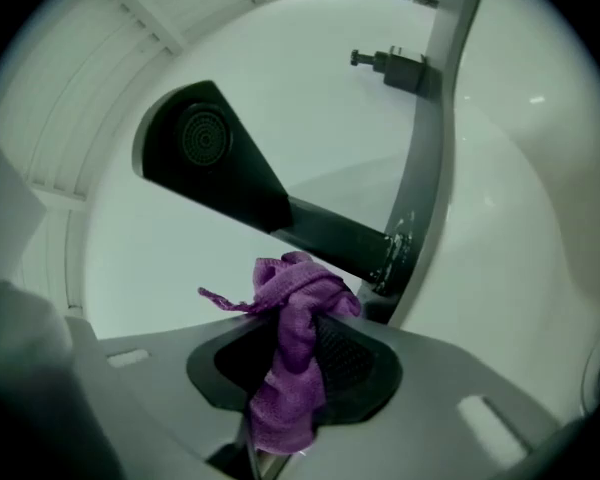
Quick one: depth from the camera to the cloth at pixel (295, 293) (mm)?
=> Somewhere near 103mm.
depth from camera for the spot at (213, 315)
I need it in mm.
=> It's roughly 225mm from the lens.
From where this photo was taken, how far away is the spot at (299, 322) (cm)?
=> About 9.5cm.
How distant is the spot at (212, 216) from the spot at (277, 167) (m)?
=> It comes to 0.138m.
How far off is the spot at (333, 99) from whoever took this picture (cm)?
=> Its depth is about 20.8cm.
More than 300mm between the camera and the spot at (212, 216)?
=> no
